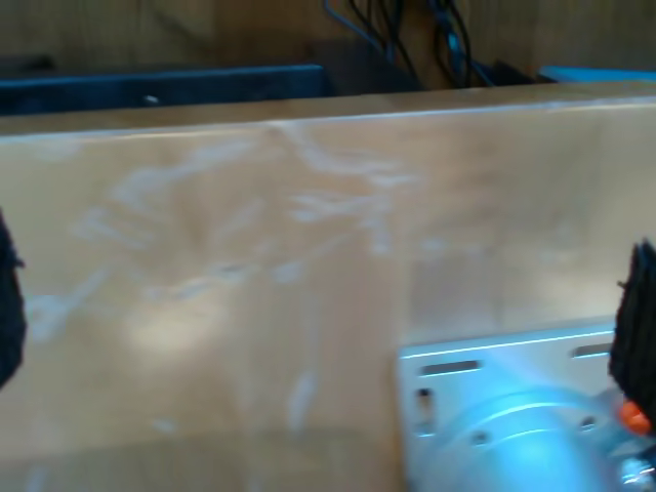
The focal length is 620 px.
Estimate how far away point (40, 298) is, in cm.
30.3
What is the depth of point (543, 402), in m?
0.34
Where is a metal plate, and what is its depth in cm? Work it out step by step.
Location: (510, 412)
Edges: (401, 425), (618, 405)
Apparent span = sqrt((618 - 401)**2 + (425 - 405)**2) = 218 px
Real span ~ 12.0 cm
Distance = focal length * real span / apparent span = 620 * 12.0 / 218 = 34.1 cm
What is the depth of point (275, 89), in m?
0.85
